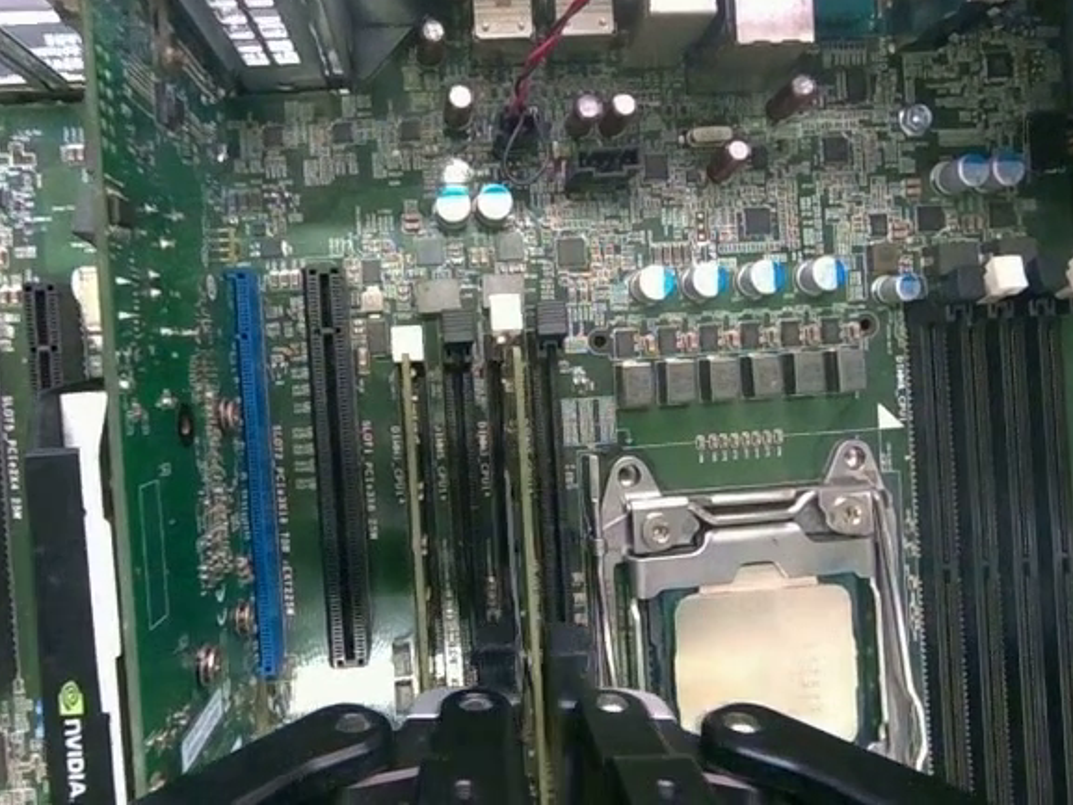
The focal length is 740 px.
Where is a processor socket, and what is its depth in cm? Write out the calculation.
Location: (765, 638)
Edge pixels: (596, 620), (904, 603)
Apparent span = √((904 - 596)² + (620 - 603)²) = 308 px
Real span ≈ 7.7 cm
Depth = focal length × real span / apparent span = 740 × 7.7 / 308 = 18.5 cm
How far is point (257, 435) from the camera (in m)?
0.16
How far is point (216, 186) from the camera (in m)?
0.15
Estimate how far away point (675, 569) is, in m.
0.17
